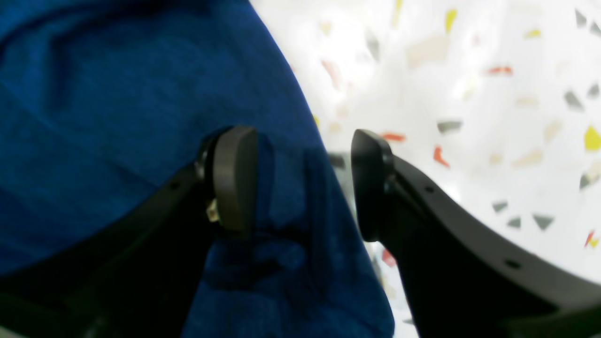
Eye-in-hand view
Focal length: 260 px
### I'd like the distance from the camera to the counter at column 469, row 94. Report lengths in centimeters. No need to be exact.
11 centimeters.

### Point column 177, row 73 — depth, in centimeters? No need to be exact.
12 centimeters.

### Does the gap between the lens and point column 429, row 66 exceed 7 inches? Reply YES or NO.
NO.

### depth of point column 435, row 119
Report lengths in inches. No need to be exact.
5 inches.

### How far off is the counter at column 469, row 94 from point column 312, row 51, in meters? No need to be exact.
0.07 meters.

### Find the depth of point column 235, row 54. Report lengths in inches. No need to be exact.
5 inches.

